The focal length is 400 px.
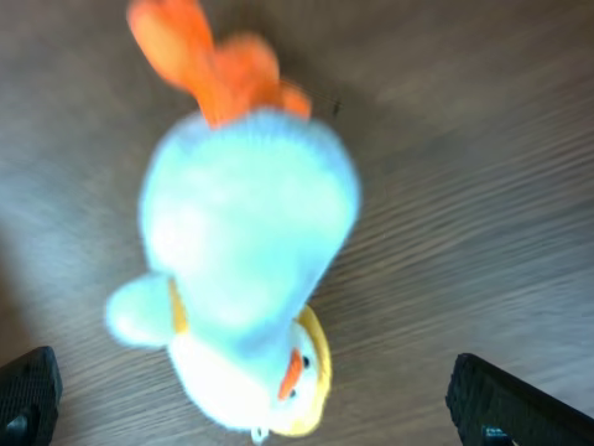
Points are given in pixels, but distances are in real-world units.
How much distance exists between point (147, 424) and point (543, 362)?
0.201m

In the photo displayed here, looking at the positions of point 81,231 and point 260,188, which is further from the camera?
point 81,231

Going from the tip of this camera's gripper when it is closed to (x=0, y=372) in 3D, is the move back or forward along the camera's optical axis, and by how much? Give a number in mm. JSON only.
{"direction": "back", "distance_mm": 23}

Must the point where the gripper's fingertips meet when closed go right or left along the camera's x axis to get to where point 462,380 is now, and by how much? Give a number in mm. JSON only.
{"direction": "right", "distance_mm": 46}

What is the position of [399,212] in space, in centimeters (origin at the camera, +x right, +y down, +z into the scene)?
(4.7, -0.5, 19.2)

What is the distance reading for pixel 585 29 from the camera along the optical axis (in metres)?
0.184

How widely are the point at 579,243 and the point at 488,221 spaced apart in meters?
0.044

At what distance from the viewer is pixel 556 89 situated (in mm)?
187

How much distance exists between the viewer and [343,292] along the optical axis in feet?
0.644

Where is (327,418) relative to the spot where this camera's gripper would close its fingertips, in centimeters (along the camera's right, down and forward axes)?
(2.4, 6.4, 11.1)

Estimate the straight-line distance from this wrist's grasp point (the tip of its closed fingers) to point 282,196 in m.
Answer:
0.051

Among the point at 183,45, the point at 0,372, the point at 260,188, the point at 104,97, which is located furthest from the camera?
the point at 104,97

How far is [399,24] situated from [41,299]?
213 millimetres

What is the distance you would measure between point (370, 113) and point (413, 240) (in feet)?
0.205

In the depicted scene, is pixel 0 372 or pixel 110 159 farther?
pixel 110 159

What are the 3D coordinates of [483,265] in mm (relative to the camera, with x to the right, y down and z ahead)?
(87, 20, 197)

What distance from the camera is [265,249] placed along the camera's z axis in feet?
0.402

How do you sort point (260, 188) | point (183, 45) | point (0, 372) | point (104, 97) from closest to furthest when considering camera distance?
1. point (0, 372)
2. point (260, 188)
3. point (183, 45)
4. point (104, 97)

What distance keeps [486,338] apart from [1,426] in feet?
0.653

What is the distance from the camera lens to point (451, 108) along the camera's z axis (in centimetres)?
18.6

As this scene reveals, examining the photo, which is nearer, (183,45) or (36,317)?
(183,45)

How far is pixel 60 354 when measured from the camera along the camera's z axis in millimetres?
194

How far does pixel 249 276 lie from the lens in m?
0.122

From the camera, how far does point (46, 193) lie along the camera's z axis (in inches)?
7.16

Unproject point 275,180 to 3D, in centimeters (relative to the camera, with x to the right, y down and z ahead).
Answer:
(-0.7, -1.3, 12.2)

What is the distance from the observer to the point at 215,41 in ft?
0.576

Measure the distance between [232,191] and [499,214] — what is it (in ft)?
0.442
